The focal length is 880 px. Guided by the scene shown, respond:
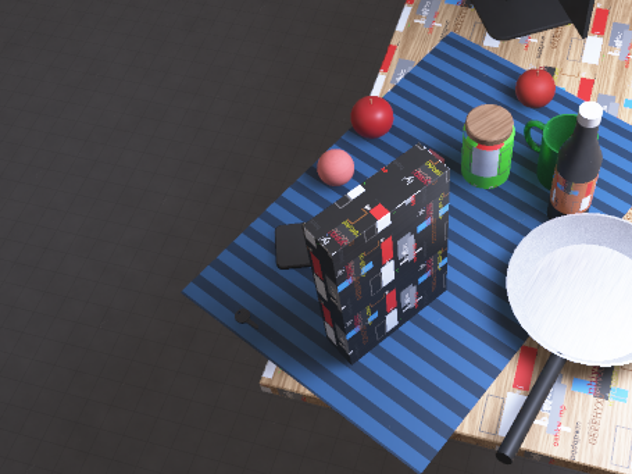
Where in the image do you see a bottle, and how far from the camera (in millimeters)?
[577, 166], 1149 millimeters

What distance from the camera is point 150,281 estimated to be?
2.218 m

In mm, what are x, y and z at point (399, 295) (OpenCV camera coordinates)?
(109, 76, 1140)

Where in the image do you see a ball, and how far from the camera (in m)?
(335, 167), 1.314 m

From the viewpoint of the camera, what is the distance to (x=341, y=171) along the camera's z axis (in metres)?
1.316

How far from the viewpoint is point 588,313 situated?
118.6 centimetres

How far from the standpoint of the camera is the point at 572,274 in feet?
4.011

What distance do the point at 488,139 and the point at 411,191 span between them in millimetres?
287

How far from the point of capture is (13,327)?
2.190 m

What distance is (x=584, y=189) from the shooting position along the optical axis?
3.888 ft

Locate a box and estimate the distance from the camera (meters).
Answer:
[381, 252], 1.025 meters

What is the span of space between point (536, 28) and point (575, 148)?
1.395 feet

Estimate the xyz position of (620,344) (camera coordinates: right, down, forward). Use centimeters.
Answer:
(41.2, 14.5, 115.6)

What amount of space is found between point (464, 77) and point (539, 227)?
34.9 cm

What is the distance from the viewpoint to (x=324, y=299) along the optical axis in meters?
1.096

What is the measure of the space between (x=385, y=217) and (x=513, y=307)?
28.6 centimetres

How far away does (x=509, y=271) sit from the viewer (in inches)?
46.85
